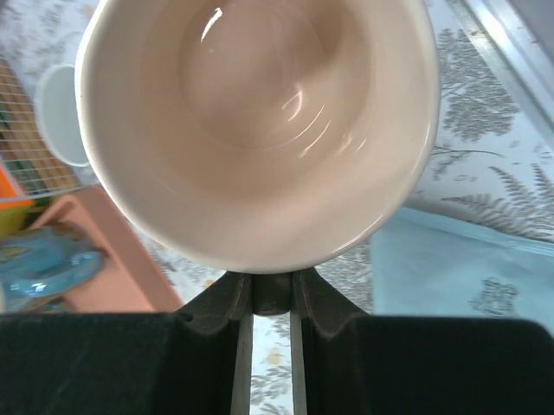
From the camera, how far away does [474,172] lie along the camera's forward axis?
0.270m

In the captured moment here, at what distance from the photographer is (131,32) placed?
0.090 meters

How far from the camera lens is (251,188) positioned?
0.409ft

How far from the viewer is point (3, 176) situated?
39.8 centimetres

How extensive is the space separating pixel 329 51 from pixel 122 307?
41.7 cm

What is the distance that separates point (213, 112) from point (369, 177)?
65mm

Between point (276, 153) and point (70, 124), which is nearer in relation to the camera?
point (276, 153)

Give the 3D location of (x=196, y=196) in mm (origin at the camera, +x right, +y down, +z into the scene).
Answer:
(-27, -5, 114)

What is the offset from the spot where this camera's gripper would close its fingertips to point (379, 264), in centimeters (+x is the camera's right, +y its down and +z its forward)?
(8.1, 2.2, 11.4)

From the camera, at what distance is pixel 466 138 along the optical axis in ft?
0.876

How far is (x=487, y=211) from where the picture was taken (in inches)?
10.70

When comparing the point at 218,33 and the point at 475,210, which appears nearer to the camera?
the point at 218,33

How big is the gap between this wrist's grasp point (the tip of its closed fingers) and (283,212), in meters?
0.038

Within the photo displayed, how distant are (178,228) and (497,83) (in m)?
0.267

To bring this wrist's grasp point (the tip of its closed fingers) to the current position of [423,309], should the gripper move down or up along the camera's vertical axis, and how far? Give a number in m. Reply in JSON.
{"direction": "down", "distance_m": 0.053}

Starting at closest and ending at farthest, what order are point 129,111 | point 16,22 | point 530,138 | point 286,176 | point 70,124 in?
point 129,111
point 286,176
point 530,138
point 70,124
point 16,22

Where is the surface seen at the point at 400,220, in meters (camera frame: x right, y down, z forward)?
(0.097, 0.008, 0.268)

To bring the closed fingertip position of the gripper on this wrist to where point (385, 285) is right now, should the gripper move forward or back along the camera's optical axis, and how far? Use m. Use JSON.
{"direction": "forward", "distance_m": 0.108}

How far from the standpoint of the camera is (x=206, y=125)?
132 millimetres

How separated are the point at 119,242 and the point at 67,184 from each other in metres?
0.098

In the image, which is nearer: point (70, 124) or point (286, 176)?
point (286, 176)

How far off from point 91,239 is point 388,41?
423 millimetres

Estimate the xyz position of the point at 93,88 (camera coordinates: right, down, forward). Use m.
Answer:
(-0.046, -0.031, 0.085)

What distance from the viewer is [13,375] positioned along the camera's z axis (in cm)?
3.1

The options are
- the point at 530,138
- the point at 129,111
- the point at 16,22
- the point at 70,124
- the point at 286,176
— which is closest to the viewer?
the point at 129,111

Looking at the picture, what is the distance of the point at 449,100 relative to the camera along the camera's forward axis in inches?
10.46

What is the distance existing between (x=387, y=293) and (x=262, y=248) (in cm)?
18.1
